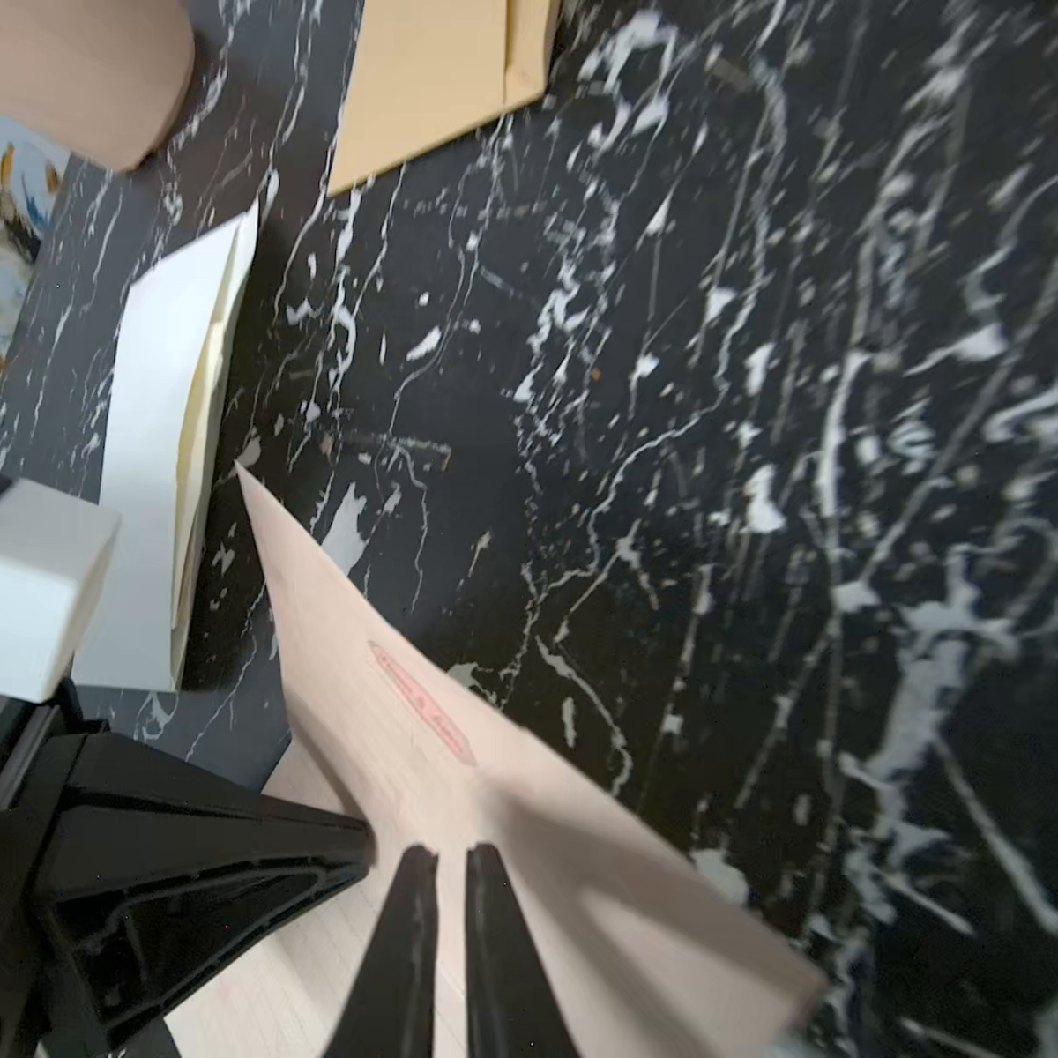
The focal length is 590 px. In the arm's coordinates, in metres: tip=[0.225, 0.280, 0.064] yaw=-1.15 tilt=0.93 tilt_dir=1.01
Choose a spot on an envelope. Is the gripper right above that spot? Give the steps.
Envelope: at (181, 302)
Spot straight below the gripper: (603, 822)
Offset right in the image ≈ -0.211 m
Offset up in the image ≈ 0.213 m
Image right, in the arm's axes = (cos(yaw), sin(yaw)) = (cos(-1.15), sin(-1.15)) = (0.408, -0.913)
Image up, in the arm's axes = (-sin(yaw), cos(yaw)) = (0.913, 0.408)
Move = offset right * image right + offset up * image up = -0.211 * (0.408, -0.913) + 0.213 * (0.913, 0.408) = (0.108, 0.280) m
Goal = tip + move = (0.225, 0.280) + (0.108, 0.280) = (0.333, 0.560) m
Length of the move = sqrt(0.108^2 + 0.280^2) = 0.300 m
Lined up (within 0.02 m)? 0.300 >= 0.02, so no
